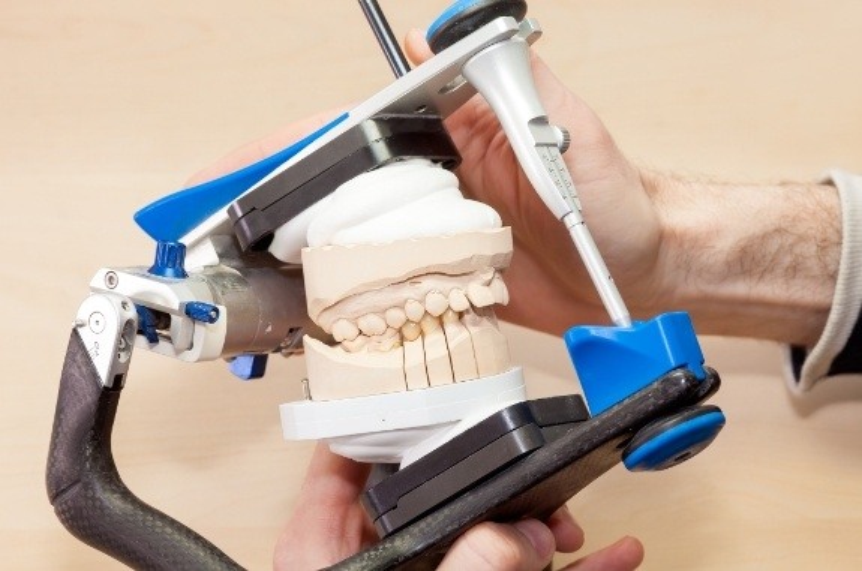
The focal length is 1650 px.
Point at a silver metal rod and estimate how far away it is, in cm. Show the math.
Position in the image: (597, 270)
Opposite edges: (568, 215), (625, 325)
Size in the image = √((625 − 568)² + (325 − 215)²) = 124 px
Real size ≈ 3.8 cm
Depth = focal length × real size / size in the image = 1650 × 3.8 / 124 = 50.6 cm
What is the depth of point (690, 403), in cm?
48.7
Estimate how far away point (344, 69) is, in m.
0.734
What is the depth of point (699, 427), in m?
0.479
